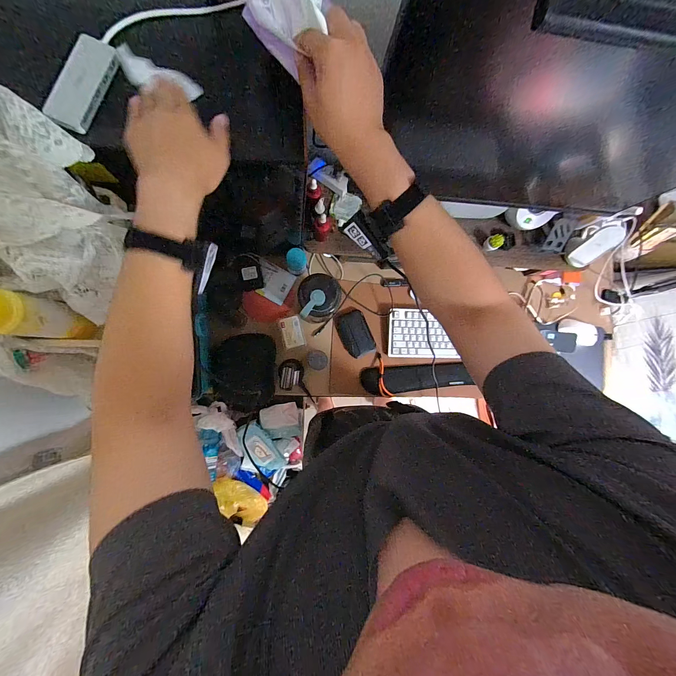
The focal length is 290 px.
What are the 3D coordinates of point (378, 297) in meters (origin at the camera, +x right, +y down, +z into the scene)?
(0.113, -0.113, 0.808)

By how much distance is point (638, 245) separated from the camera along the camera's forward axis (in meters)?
0.839

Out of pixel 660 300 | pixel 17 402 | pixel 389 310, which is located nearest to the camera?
pixel 17 402

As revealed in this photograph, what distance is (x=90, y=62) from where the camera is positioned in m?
0.340

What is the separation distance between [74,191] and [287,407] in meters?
0.760

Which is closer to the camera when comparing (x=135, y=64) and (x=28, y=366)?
(x=135, y=64)

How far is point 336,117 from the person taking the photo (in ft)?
0.986

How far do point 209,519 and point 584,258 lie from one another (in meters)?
0.974

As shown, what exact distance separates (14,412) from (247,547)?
1.718ft

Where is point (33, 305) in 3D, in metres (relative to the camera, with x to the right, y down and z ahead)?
(-0.318, -0.034, 0.304)

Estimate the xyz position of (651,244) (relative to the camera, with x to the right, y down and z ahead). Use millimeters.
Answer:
(889, -265, 826)

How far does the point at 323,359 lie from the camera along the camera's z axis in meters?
0.780

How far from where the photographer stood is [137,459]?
10.61 inches

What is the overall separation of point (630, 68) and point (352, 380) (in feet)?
3.626

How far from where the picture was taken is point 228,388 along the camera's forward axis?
35.19 inches

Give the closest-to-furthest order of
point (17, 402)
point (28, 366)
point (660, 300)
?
point (28, 366)
point (17, 402)
point (660, 300)

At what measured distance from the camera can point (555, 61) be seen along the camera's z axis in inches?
32.37

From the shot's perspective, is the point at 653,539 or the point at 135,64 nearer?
the point at 653,539

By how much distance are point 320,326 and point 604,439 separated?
0.620 meters

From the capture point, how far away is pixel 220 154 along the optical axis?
33.6 centimetres

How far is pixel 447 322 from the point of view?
0.369 metres

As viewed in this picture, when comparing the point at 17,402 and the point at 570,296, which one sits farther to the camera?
the point at 570,296

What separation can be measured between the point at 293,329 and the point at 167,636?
1.929 ft
